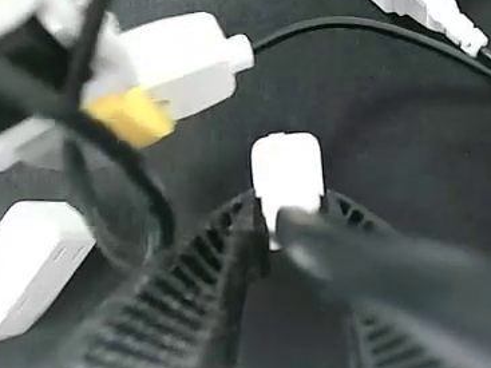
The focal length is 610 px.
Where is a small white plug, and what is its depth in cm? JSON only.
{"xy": [182, 56], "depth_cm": 18.0}
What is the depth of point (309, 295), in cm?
21.0
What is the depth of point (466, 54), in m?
0.227
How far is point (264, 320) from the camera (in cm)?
21.0
